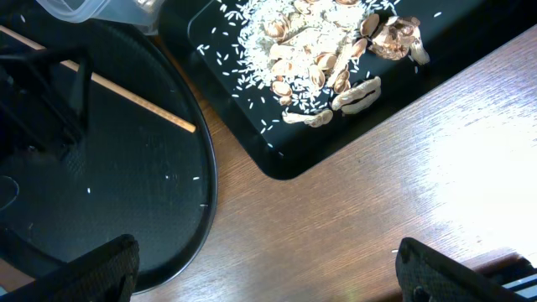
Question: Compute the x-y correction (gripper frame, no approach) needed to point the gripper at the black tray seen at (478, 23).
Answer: Move the gripper 18.0 centimetres right and 7.4 centimetres up.

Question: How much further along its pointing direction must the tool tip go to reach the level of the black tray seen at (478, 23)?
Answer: 18.4 centimetres ahead.

